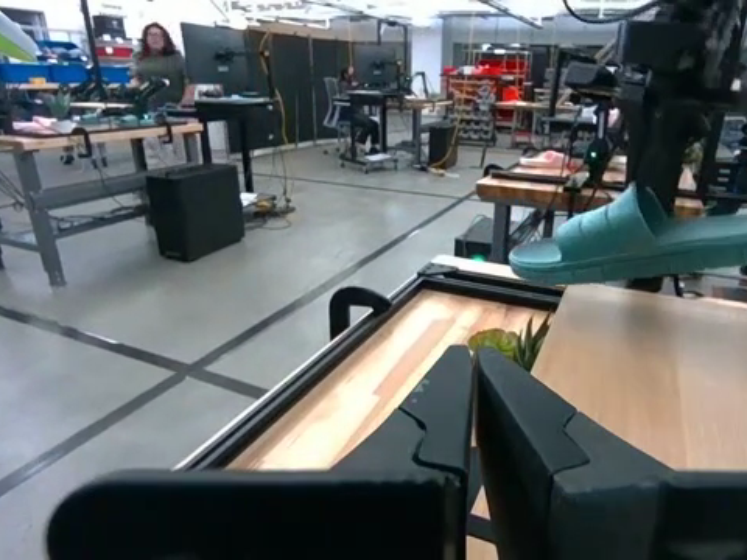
Measured at the fingertips, my distance to the slide located at (x=680, y=241) is 36.7 centimetres.
